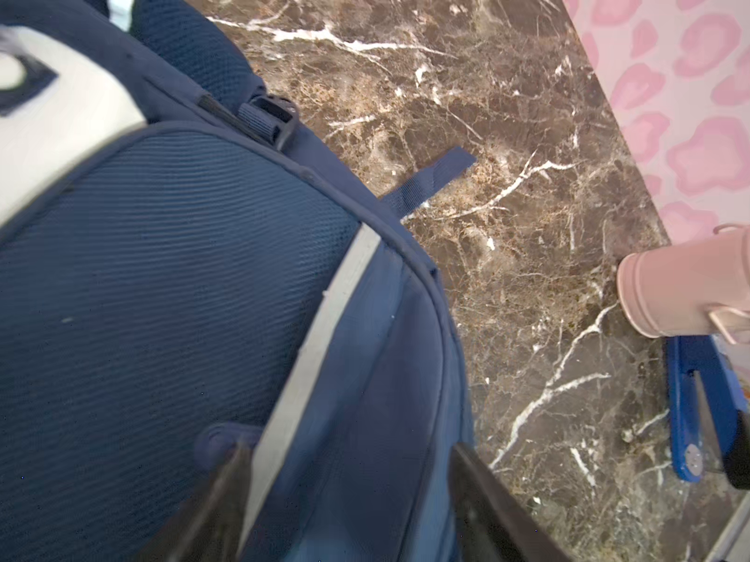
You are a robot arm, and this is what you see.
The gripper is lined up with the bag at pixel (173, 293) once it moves 6.3 centimetres to the left and 3.2 centimetres up.
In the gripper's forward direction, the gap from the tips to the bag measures 4.1 centimetres.
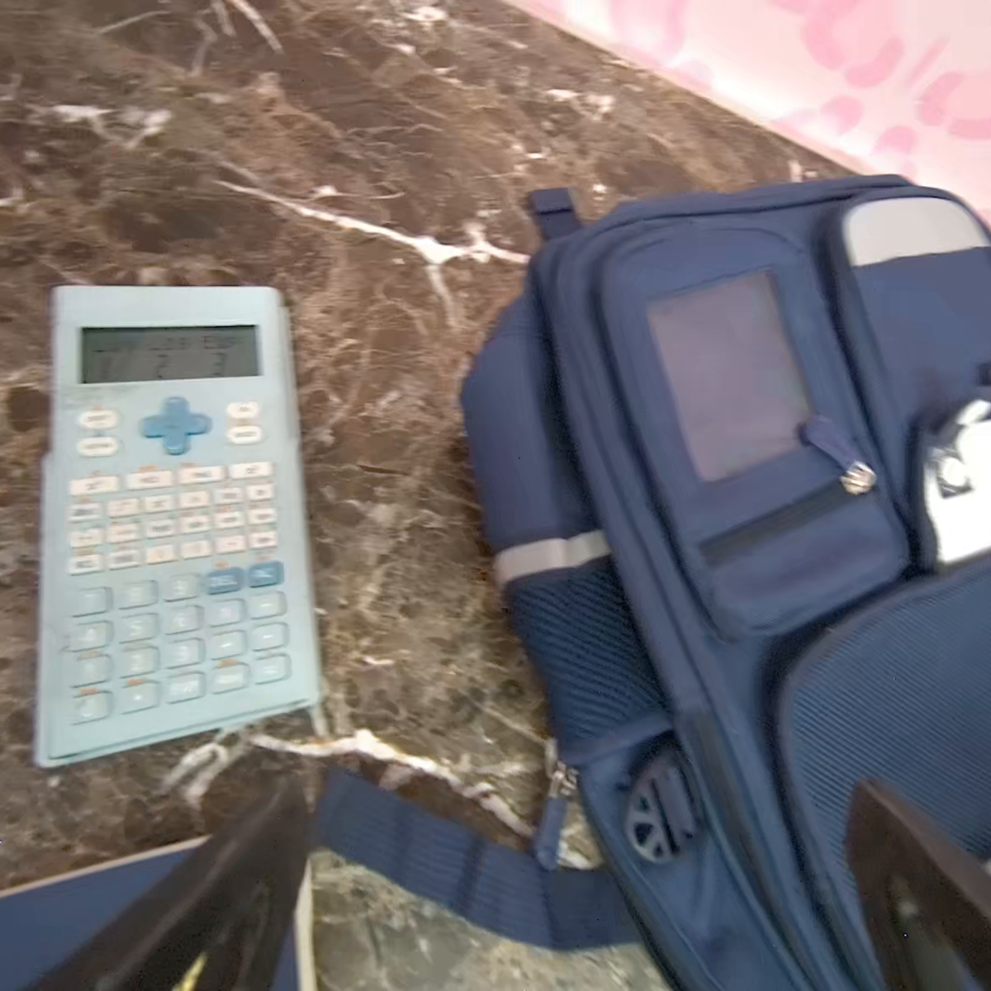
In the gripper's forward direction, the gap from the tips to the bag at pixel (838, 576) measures 13.1 centimetres.
